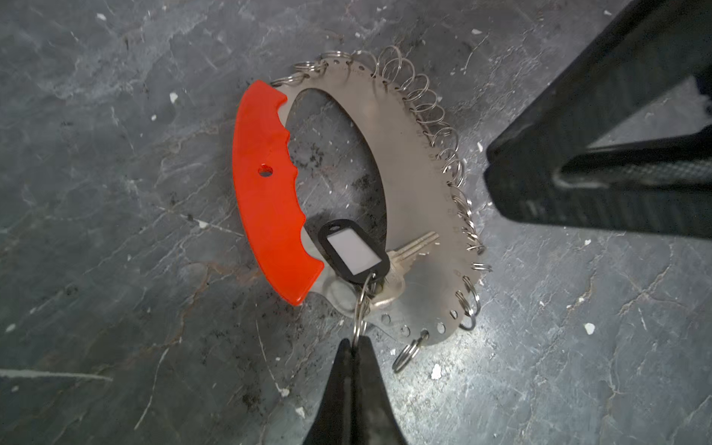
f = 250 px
How far does the silver key at pixel x=409, y=247 lie from the point of view of this shot?
0.156 m
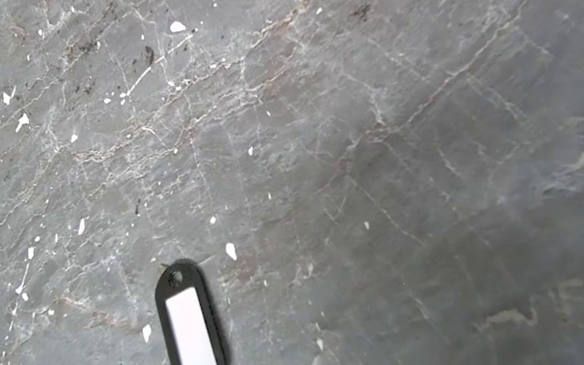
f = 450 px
How far does the spot at x=536, y=14 lie from the point of view of this shot?
0.147 m
